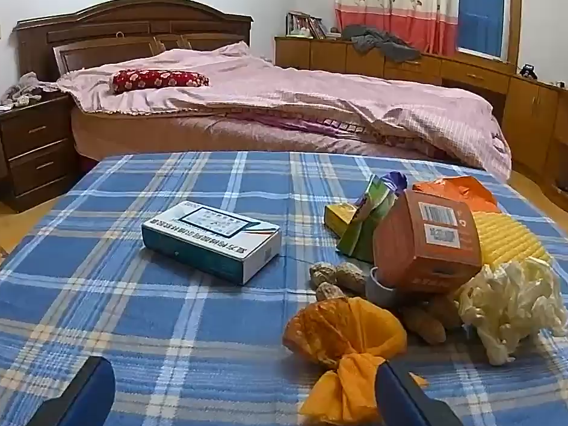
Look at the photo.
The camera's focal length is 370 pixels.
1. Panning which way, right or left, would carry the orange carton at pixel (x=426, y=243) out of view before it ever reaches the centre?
Left
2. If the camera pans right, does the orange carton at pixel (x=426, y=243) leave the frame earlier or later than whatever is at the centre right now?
Later
